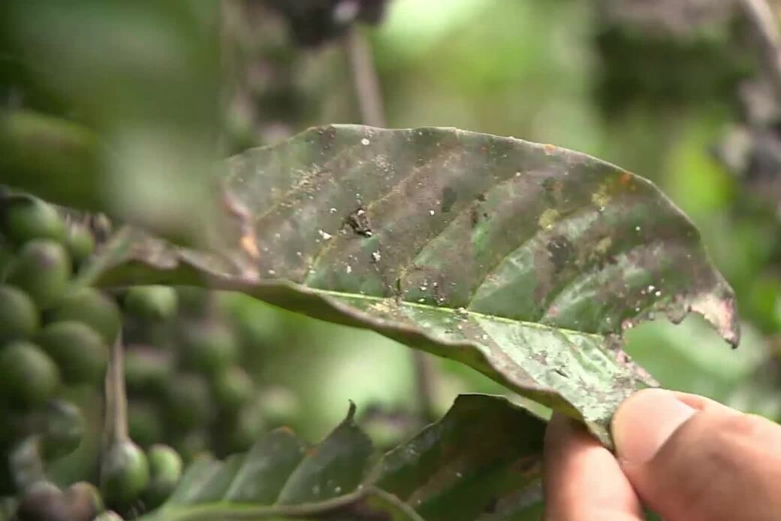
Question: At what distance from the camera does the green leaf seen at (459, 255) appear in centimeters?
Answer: 26.0cm

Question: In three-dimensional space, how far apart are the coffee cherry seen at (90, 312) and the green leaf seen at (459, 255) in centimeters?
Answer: 8.1cm

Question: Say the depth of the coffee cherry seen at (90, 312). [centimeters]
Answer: 27.4cm

